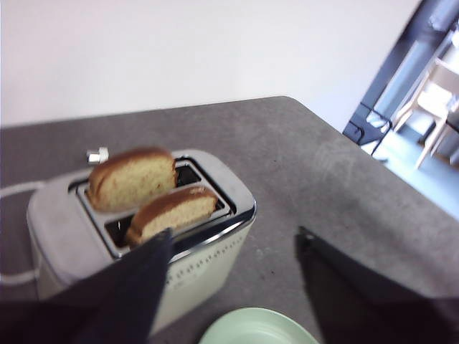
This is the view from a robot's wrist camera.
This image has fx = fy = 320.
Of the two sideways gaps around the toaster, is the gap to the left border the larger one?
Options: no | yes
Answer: no
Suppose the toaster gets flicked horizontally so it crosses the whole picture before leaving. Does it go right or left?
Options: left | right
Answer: right
